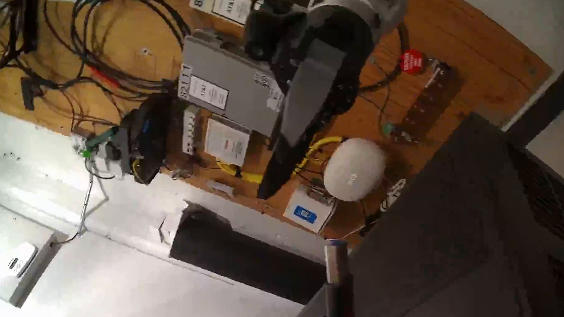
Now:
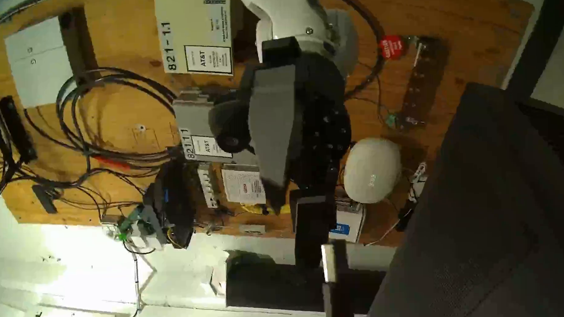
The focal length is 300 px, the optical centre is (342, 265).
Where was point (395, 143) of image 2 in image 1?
[384, 152]
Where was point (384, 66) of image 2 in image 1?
[398, 77]
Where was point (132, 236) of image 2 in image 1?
[96, 157]
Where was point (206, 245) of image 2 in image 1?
[168, 189]
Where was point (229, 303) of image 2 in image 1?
[172, 255]
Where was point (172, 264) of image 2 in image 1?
[127, 197]
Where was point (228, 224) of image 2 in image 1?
[197, 175]
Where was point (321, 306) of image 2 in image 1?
[265, 285]
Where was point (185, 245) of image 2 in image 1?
[147, 182]
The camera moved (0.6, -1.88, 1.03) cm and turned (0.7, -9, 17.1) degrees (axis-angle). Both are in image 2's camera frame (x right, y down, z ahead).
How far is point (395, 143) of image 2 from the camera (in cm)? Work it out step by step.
Match in image 1: (384, 152)
Lens distortion: small
Corrected for the turn = (384, 152) rotated by (-0.7, 9, -17.1) degrees = (397, 139)
Parallax in y = 139 − 143 = -4 px, too small to triangulate
Depth ≈ 118.1 cm
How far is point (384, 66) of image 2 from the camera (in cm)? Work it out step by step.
Match in image 1: (398, 77)
Lens distortion: too large to triangulate
Depth ≈ 95.0 cm
